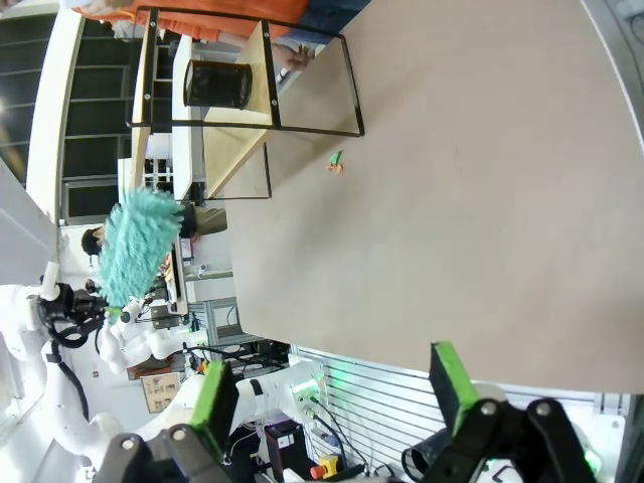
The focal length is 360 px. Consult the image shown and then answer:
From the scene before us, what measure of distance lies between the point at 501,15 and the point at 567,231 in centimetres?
25.8

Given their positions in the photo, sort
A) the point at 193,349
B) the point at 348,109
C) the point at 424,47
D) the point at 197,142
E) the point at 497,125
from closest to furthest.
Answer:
the point at 497,125 < the point at 424,47 < the point at 348,109 < the point at 197,142 < the point at 193,349

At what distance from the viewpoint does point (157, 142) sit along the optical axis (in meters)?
3.54

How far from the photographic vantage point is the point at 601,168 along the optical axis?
26.6 cm

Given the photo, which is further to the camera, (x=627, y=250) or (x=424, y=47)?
(x=424, y=47)

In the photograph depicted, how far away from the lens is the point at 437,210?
1.499ft

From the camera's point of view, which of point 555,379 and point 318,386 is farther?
point 318,386

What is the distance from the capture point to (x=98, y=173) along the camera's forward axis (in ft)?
15.89

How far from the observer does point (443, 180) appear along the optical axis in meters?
0.44

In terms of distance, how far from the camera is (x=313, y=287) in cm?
75.7

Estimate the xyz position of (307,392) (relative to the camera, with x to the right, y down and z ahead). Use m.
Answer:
(-0.046, 0.432, 1.026)

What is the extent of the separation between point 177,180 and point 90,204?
3.71 metres

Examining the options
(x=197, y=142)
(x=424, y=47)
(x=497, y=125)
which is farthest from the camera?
(x=197, y=142)

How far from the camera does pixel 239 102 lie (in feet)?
1.85

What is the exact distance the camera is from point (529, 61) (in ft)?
1.02

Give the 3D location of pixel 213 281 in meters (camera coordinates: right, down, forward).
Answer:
(-1.105, 0.332, 3.563)

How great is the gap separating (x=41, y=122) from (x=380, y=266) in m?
6.00

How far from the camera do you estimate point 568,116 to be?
28.7cm

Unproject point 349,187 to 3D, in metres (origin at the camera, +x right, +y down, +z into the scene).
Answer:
(0.047, -0.105, 0.620)

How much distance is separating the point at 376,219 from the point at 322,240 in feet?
0.57

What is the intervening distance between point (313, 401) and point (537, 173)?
36.00 inches

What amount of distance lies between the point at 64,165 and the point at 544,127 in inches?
239.73
